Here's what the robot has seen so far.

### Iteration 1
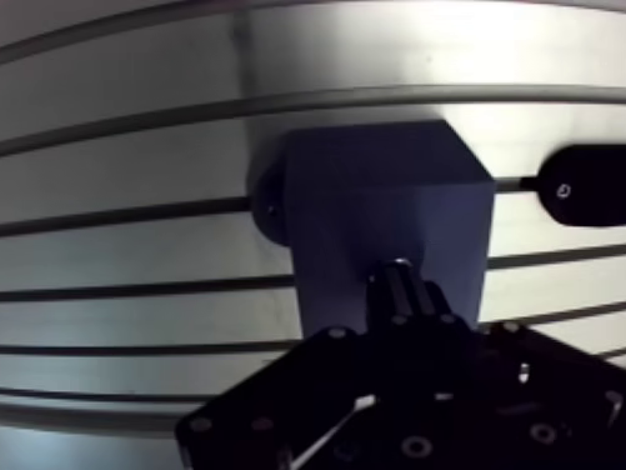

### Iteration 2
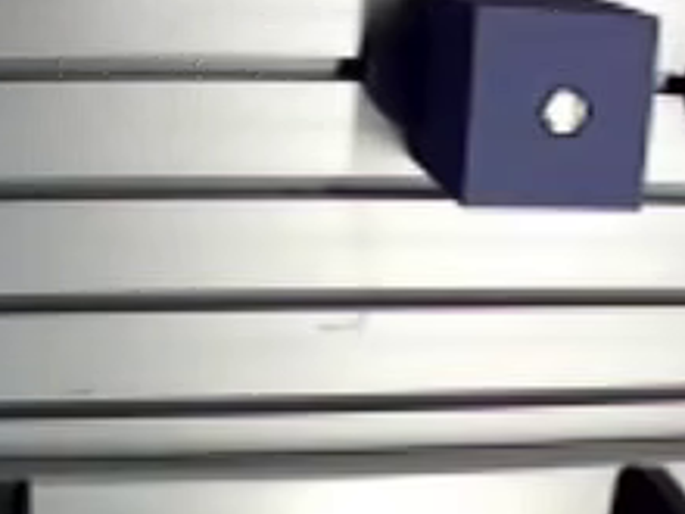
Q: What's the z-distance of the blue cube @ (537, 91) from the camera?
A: That's 42.8 centimeters.
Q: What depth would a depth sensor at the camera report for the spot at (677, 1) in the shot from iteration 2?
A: It's roughly 50.5 centimeters from the lens.
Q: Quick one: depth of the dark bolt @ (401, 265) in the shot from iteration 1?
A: It's roughly 17.2 centimeters from the lens.
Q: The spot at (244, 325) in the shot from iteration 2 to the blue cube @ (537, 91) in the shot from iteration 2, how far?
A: Best guess: 16.6 centimeters.
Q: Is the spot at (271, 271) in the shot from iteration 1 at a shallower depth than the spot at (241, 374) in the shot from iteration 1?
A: Yes
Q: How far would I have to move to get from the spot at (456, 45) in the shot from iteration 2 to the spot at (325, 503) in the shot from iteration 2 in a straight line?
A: roughly 21.9 centimeters
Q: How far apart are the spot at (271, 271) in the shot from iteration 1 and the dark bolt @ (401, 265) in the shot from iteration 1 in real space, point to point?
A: I get 10.6 centimeters.
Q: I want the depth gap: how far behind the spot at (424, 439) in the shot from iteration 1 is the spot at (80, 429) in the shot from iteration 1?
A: The spot at (80, 429) in the shot from iteration 1 is farther by 24.7 centimeters.
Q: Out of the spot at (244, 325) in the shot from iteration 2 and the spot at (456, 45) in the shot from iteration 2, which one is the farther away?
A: Looks like the spot at (244, 325) in the shot from iteration 2.
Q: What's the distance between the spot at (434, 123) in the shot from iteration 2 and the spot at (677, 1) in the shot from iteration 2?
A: Looks like 13.6 centimeters.
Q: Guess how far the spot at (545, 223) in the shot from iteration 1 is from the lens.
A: Around 24.8 centimeters.
